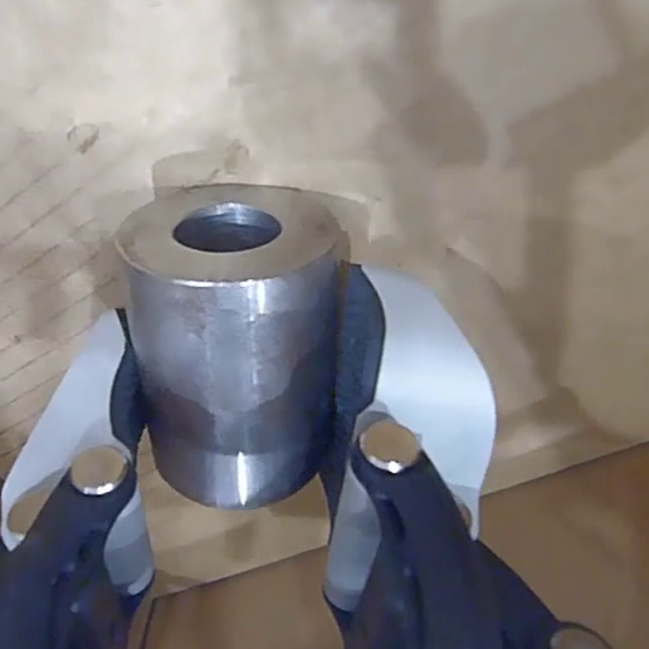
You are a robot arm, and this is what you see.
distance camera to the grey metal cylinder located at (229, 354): 9.4 centimeters.
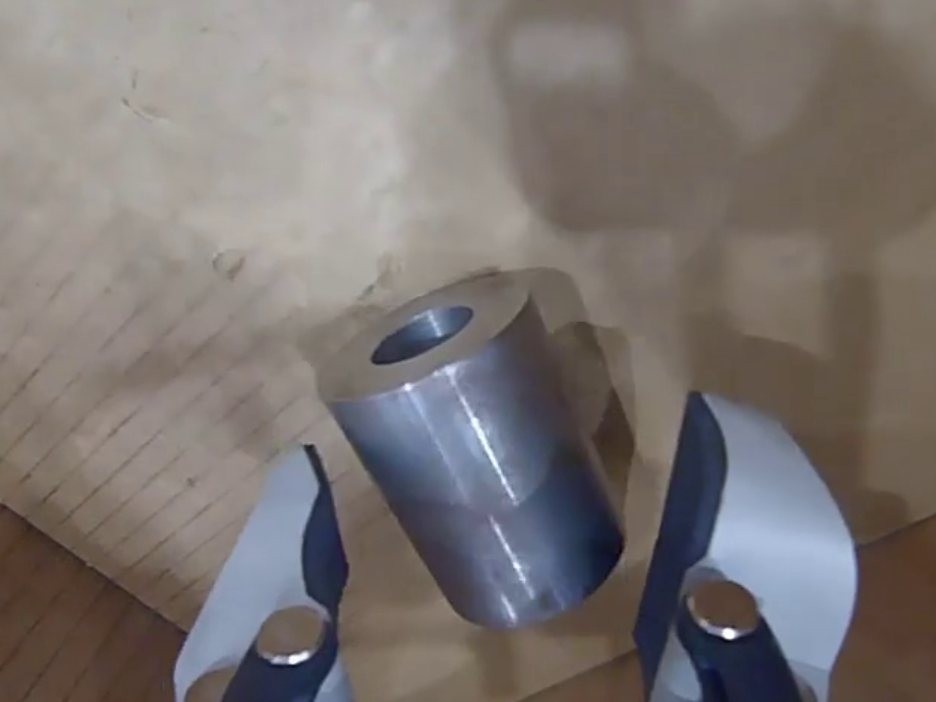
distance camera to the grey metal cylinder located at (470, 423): 10.7 centimeters.
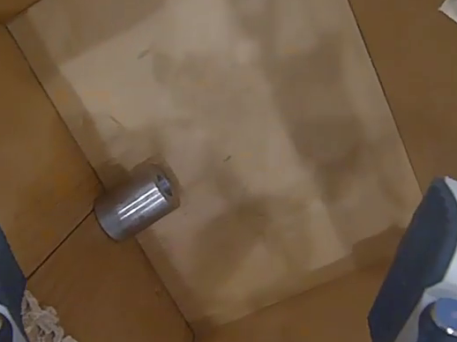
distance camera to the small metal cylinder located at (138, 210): 30.1 centimeters.
